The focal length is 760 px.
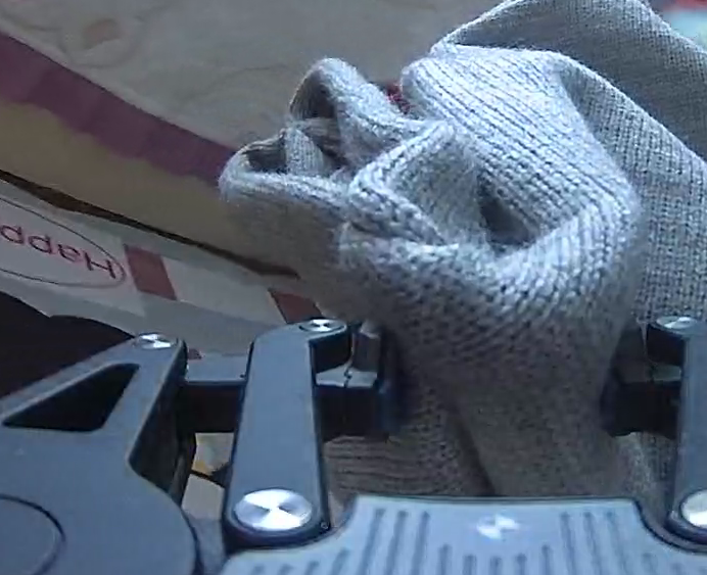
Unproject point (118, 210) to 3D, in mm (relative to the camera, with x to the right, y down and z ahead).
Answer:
(-236, -68, 741)

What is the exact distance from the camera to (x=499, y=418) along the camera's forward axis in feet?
0.394

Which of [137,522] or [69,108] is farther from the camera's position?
[69,108]

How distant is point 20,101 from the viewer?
624 mm

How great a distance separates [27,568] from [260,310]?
73.3cm

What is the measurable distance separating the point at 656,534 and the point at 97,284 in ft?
2.081

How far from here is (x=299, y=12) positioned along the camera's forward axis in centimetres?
69.1

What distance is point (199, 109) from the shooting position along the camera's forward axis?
707 mm

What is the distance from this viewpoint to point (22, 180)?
0.682 m

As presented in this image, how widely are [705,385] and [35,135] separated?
0.675m

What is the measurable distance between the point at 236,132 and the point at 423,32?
221 mm

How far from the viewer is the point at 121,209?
29.27 inches

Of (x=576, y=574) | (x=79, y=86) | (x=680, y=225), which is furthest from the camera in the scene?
(x=79, y=86)

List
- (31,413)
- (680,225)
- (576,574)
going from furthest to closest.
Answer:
(680,225)
(31,413)
(576,574)

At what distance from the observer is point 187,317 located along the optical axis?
700 millimetres

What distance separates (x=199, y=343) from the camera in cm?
68.0

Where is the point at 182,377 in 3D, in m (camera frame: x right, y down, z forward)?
(-0.023, 0.013, 0.101)

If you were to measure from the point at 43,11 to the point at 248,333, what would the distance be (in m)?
0.352

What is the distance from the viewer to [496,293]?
0.375ft

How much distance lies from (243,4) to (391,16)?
6.30 inches

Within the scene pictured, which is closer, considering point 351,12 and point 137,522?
point 137,522

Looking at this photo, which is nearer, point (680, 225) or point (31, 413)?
point (31, 413)

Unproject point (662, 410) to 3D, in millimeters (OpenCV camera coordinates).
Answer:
(43, 19, 102)
